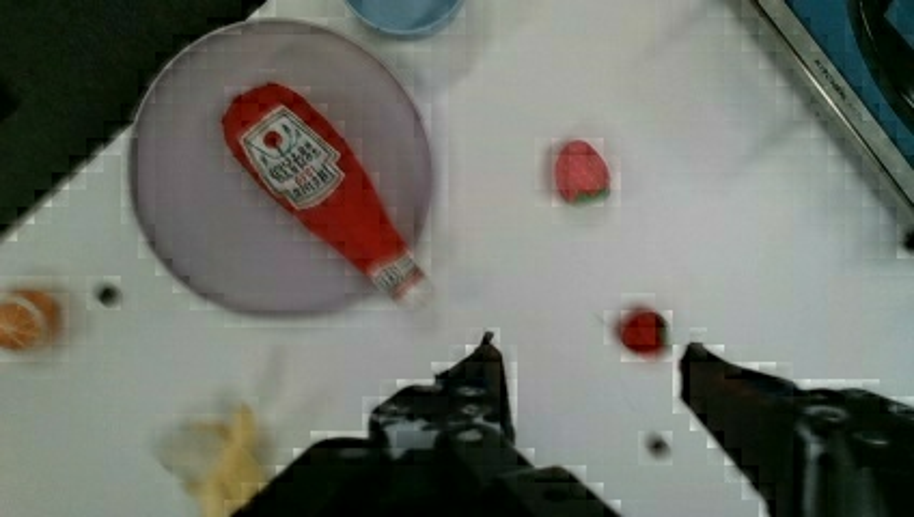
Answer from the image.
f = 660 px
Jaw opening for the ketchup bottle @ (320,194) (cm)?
6.6 cm
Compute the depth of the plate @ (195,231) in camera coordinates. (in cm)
54.4 cm
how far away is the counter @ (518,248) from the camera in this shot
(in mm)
552 mm
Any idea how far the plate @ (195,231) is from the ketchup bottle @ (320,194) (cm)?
11.7 cm
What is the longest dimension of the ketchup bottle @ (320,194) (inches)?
8.3 in
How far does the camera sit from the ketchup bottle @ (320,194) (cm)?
51.1 cm
